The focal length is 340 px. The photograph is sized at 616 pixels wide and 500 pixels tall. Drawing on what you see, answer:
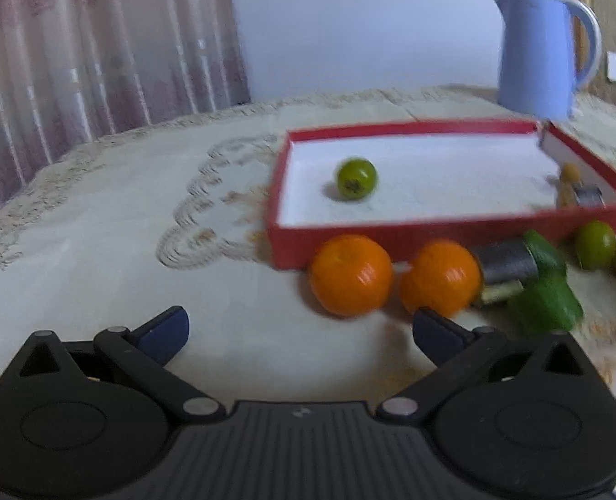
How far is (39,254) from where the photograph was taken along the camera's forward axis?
266 millimetres

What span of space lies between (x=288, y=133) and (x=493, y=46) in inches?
39.34

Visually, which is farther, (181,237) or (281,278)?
(181,237)

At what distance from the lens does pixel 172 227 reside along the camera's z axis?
0.914ft

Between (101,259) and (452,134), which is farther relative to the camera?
(452,134)

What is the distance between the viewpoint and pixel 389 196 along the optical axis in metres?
0.276

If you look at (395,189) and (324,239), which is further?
(395,189)

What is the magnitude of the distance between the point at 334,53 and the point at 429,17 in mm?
370

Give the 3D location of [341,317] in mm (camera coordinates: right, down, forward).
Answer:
(18, 36, 182)

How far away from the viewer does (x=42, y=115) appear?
24.13 inches

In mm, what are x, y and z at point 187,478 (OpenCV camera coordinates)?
(-19, 36, 42)

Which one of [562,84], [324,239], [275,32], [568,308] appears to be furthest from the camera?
[275,32]

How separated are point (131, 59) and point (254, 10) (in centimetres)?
55.8

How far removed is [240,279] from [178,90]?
1.028m

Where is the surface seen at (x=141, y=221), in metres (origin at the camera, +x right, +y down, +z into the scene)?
(-0.157, -0.025, 0.293)

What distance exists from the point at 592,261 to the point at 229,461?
0.773 ft

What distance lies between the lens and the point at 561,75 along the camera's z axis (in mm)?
398

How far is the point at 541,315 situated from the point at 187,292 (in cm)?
20.5

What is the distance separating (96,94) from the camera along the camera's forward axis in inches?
29.07

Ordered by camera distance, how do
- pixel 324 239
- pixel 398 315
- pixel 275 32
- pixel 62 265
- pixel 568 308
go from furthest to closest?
pixel 275 32, pixel 62 265, pixel 324 239, pixel 398 315, pixel 568 308

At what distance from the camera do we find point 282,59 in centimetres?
114.3

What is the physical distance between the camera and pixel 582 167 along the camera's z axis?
10.32 inches

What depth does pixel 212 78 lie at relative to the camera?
113.1 cm
